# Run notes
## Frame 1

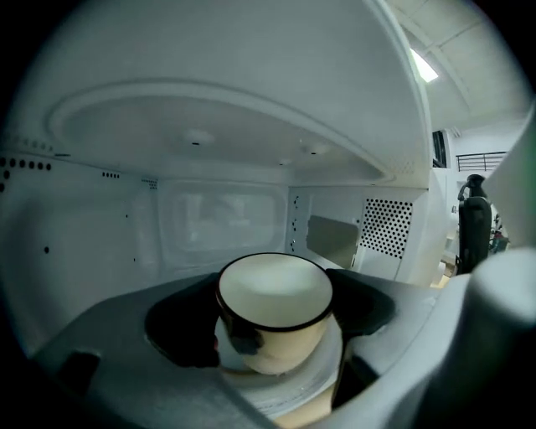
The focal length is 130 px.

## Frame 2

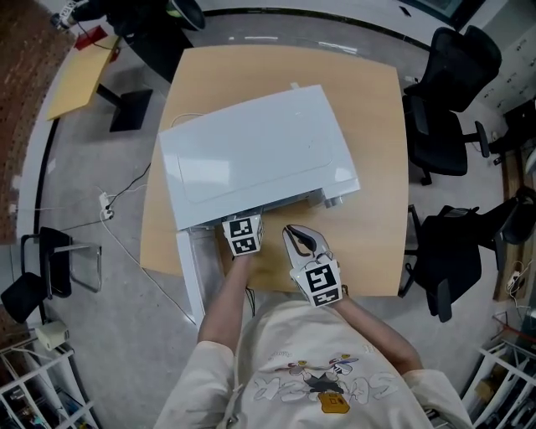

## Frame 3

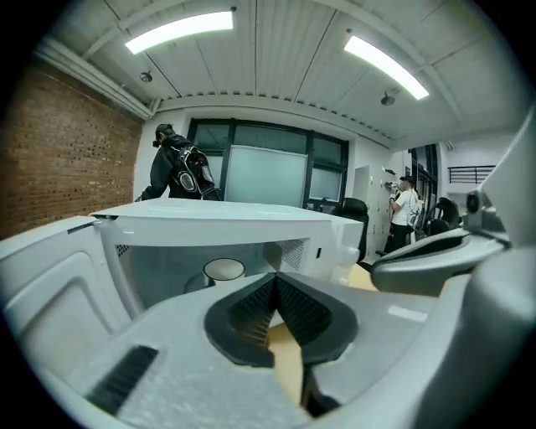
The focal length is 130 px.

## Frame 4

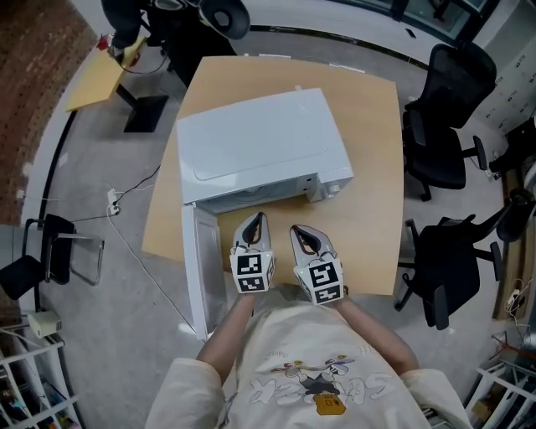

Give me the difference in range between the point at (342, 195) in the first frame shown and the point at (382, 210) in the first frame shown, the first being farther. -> 5.5 centimetres
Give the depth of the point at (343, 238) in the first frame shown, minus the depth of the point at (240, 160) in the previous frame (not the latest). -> -228.9 centimetres
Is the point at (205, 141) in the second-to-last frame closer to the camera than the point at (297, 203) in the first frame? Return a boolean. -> False
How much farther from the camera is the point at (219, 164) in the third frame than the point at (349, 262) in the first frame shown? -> 225.9 centimetres
